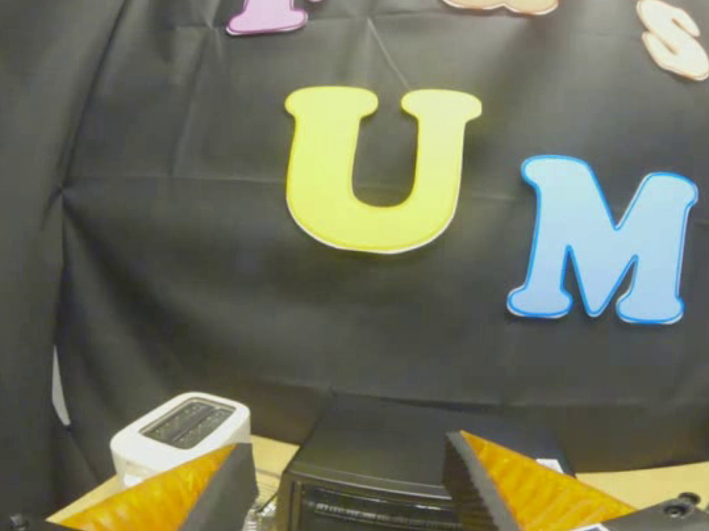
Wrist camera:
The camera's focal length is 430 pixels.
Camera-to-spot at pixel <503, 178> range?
approximately 651 millimeters
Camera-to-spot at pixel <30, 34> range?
approximately 548 millimeters
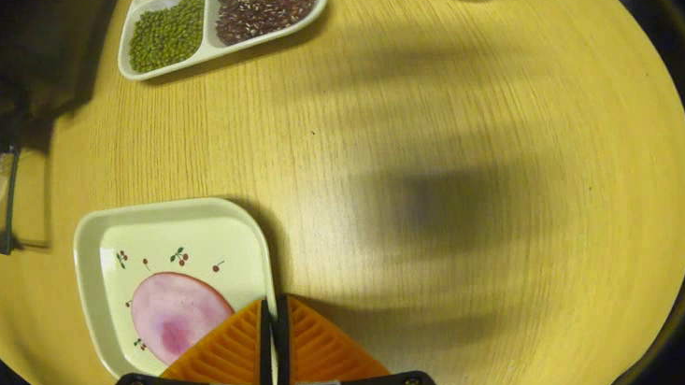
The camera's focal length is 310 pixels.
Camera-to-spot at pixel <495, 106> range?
approximately 133 millimeters
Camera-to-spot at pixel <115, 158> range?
approximately 161 millimeters
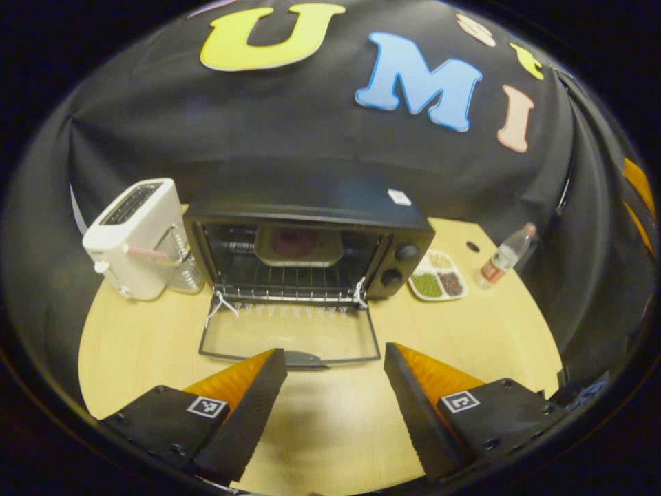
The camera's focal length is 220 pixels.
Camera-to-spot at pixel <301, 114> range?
approximately 410 millimeters
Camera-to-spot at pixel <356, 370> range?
approximately 284 millimeters
